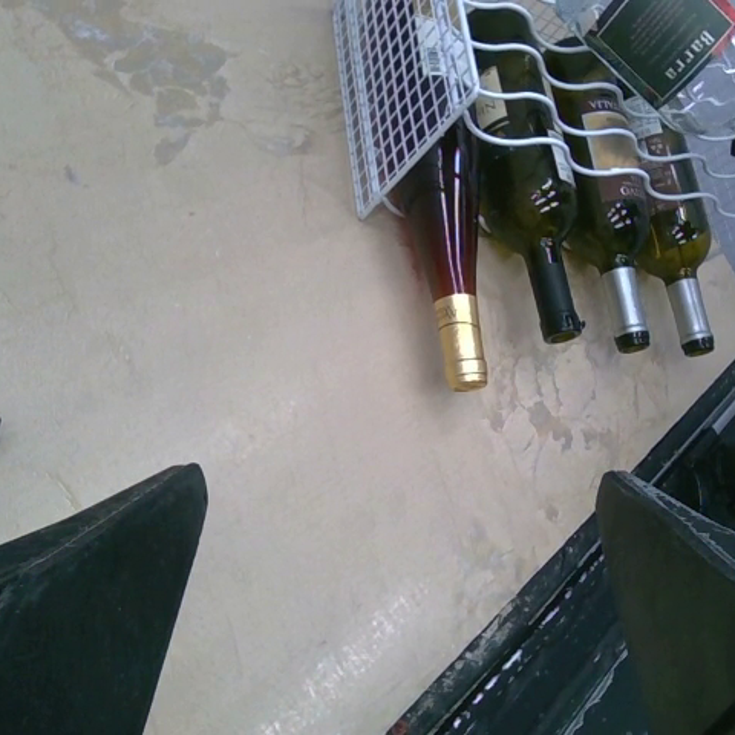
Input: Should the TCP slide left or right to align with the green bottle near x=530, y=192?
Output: Right
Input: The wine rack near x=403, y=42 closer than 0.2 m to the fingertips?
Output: No
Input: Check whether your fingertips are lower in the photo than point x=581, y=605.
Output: No
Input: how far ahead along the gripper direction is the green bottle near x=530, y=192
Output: Approximately 36.0 cm
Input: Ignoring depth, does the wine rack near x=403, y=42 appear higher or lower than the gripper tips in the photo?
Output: Higher
